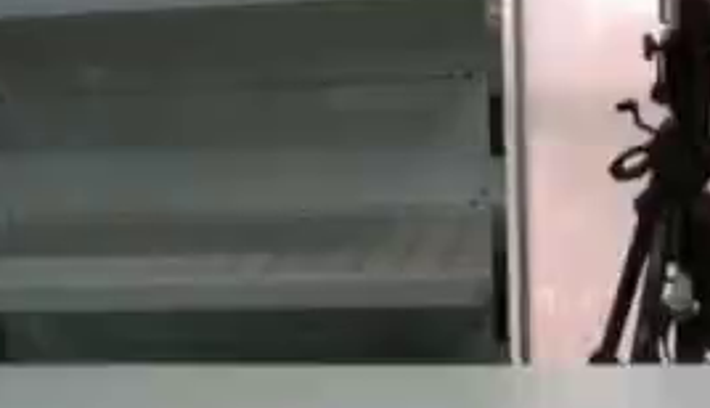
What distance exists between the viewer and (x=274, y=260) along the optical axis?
3.886 feet

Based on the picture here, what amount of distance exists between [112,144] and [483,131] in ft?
1.997

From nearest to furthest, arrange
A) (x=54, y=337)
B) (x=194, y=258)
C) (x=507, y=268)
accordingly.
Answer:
(x=507, y=268) < (x=194, y=258) < (x=54, y=337)

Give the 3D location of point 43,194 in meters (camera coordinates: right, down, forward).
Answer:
(-0.515, -0.012, 1.541)

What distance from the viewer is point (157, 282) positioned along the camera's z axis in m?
1.135

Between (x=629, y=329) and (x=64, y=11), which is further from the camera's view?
(x=629, y=329)

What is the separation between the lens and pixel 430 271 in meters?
1.079

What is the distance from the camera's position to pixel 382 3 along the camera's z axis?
4.484 ft

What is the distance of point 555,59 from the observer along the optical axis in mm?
1385

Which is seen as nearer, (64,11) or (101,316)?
(64,11)

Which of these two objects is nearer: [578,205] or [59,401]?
[59,401]

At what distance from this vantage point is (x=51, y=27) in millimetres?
1491

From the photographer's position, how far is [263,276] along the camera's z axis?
1121 millimetres

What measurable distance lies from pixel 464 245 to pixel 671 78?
345 mm

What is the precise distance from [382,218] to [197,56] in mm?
390

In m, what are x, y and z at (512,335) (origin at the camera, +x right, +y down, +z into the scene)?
(0.173, 0.144, 0.943)

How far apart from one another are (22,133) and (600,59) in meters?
0.954

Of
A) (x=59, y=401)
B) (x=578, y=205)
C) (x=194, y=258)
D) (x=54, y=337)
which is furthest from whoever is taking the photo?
(x=54, y=337)

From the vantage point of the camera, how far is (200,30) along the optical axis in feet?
4.706

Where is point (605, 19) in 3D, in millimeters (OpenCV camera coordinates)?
(411, -300, 1422)

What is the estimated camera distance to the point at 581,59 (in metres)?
1.385

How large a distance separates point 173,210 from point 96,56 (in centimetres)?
27.1

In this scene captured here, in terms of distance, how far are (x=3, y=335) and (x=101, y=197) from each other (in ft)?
0.997
